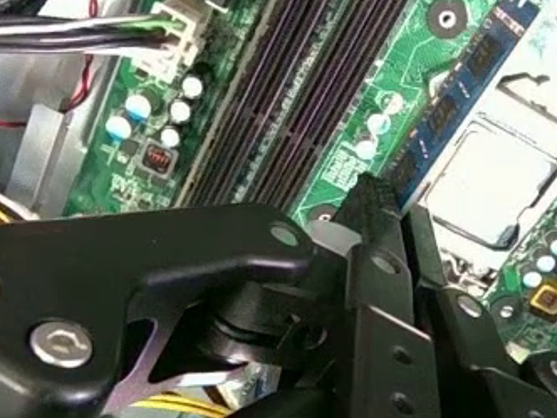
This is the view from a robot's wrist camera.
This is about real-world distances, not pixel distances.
Pixel 341,153 is how far from pixel 2,42? ~10.3 centimeters
camera to pixel 109,306 longer than camera to pixel 250,219? No
From this vantage point, how far off is pixel 2,42? ~16.0 centimeters
How far away from the viewer does pixel 217,375 sit? ~11.7 centimeters
Between pixel 109,306 and pixel 250,219, what's the distance? ~3.7 centimeters
How much distance separates the camera from pixel 510,334? ~24.0 centimeters
i need the depth for pixel 341,153 ~21.8 centimeters
